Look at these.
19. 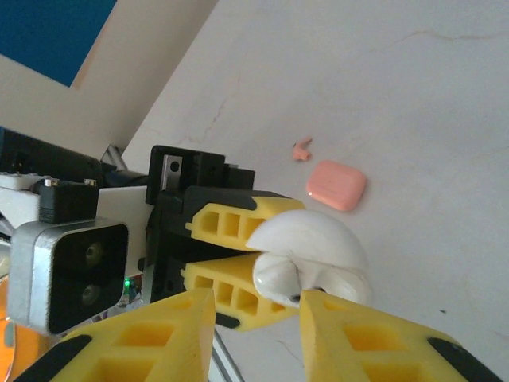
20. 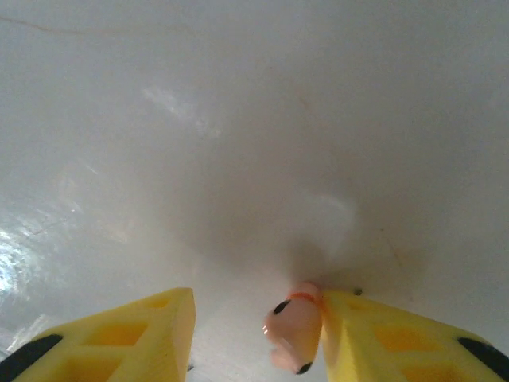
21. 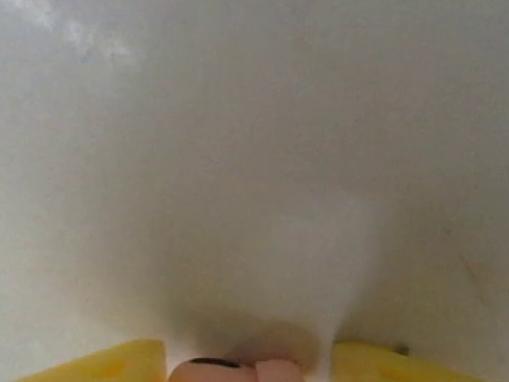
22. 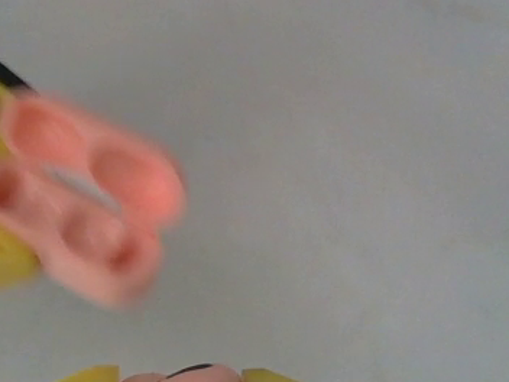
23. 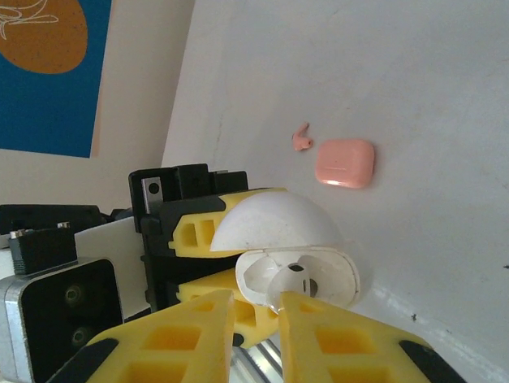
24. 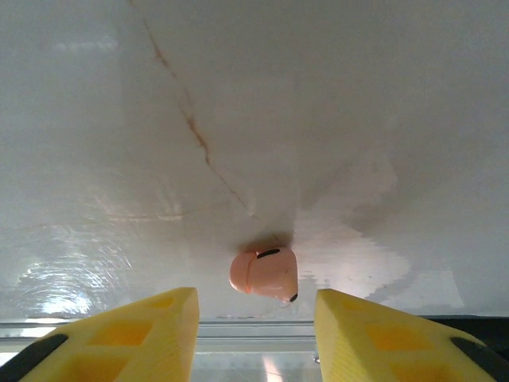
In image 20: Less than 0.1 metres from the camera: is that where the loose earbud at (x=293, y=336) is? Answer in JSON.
{"estimate": true}
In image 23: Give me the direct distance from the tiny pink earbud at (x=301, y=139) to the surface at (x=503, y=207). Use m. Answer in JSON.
{"estimate_m": 0.188}
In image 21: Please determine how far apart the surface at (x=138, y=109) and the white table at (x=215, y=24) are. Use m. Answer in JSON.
{"estimate_m": 0.015}
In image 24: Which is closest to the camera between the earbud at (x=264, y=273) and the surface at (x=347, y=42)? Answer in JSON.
{"estimate": "surface at (x=347, y=42)"}
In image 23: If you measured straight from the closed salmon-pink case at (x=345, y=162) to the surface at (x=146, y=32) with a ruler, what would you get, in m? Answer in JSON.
{"estimate_m": 0.536}
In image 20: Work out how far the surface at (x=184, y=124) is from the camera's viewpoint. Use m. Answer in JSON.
{"estimate_m": 0.075}
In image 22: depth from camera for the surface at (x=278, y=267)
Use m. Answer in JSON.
{"estimate_m": 0.281}
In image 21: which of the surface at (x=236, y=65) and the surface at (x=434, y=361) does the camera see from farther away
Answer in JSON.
{"estimate": "surface at (x=434, y=361)"}
